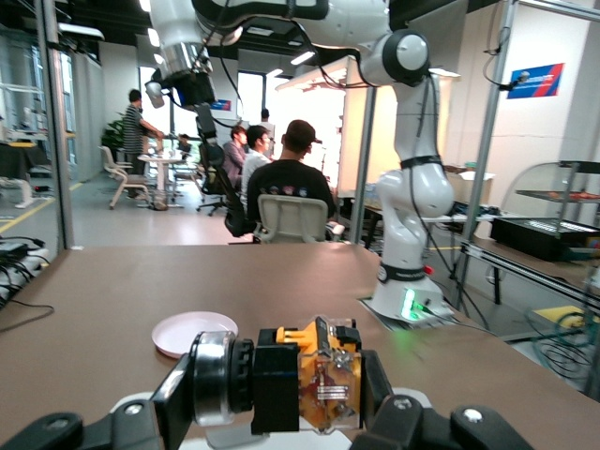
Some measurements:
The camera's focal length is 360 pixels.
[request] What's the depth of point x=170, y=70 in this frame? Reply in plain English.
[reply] Relative to the camera, point x=170, y=70 sits at a depth of 0.680 m.
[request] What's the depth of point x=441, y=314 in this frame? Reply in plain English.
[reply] Relative to the camera, point x=441, y=314 sits at a depth of 1.026 m.
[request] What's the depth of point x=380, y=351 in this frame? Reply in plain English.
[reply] Relative to the camera, point x=380, y=351 sits at a depth of 0.849 m.
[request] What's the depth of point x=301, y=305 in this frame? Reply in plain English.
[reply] Relative to the camera, point x=301, y=305 sits at a depth of 1.062 m.
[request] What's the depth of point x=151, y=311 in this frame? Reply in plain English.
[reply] Relative to the camera, point x=151, y=311 sits at a depth of 0.952 m.
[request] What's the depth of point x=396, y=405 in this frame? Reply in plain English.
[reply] Relative to the camera, point x=396, y=405 sits at a depth of 0.110 m.
